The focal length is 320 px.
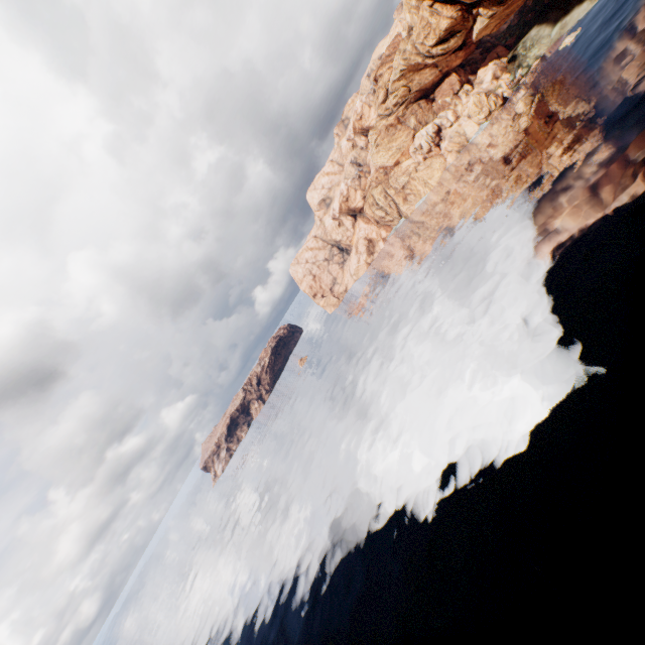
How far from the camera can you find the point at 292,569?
53.8 metres

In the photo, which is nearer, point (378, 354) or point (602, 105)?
point (602, 105)

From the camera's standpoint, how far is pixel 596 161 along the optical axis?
42500 mm

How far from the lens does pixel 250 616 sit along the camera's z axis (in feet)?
190

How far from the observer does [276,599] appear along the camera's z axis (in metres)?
53.2

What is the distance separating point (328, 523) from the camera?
52.0 metres

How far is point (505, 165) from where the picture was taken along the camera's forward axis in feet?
221

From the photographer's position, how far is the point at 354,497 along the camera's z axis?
49.5 metres

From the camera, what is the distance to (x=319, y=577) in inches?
1810

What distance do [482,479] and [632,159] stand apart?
131 feet

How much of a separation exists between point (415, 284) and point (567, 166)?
34339mm

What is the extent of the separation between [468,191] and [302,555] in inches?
3310

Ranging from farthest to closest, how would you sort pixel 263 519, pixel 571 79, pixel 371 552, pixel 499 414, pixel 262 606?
pixel 263 519, pixel 571 79, pixel 262 606, pixel 371 552, pixel 499 414

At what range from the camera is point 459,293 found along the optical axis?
55.3 meters

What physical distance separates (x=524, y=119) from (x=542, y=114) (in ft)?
18.8

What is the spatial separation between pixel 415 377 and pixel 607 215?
31.5 meters

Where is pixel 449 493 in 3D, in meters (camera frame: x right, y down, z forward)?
(13.43, 17.99, 33.97)

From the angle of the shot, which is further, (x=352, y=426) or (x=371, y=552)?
(x=352, y=426)

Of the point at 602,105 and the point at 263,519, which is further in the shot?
the point at 263,519

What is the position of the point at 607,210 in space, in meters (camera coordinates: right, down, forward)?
(31.97, -12.62, 36.22)

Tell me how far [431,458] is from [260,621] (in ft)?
143

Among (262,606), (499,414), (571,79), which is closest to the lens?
(499,414)

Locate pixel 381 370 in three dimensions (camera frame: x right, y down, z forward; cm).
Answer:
(1209, 982, 6612)
